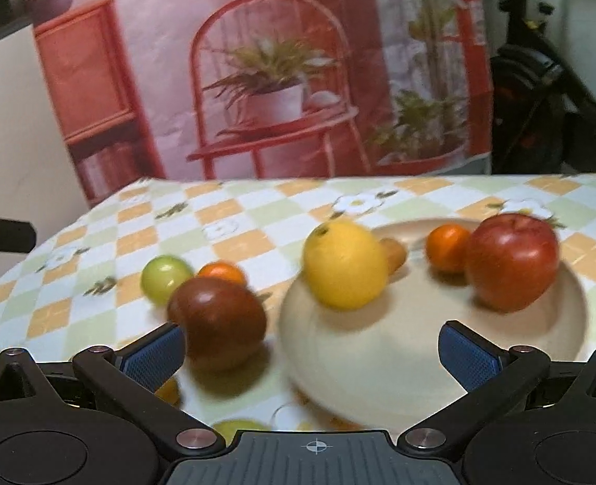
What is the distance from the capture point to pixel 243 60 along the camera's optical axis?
2.777ft

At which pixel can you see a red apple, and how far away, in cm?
[512,260], 19.3 cm

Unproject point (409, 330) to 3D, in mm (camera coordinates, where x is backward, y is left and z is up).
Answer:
(-236, -70, -56)

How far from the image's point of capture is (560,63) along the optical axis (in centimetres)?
88.6

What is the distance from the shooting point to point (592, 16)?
2.871ft

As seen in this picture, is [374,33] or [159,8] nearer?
[159,8]

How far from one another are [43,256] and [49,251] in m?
0.014

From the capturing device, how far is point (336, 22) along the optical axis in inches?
34.38

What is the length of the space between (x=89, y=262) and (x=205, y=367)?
0.292 meters

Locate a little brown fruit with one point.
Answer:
(395, 255)

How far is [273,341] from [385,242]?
10.7 centimetres

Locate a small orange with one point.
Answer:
(447, 247)

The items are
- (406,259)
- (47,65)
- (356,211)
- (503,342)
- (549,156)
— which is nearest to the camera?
(503,342)

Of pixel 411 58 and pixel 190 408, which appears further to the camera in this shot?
pixel 411 58

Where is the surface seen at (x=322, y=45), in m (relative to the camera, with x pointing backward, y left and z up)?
(-0.893, -0.058, 0.495)

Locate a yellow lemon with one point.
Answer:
(344, 265)

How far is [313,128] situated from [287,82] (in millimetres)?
141

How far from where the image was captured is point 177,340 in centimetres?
11.9

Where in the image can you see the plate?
(434,370)

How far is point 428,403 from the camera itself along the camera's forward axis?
0.606 feet

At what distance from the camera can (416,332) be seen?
9.13 inches

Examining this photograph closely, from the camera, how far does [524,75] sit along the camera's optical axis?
3.301 feet
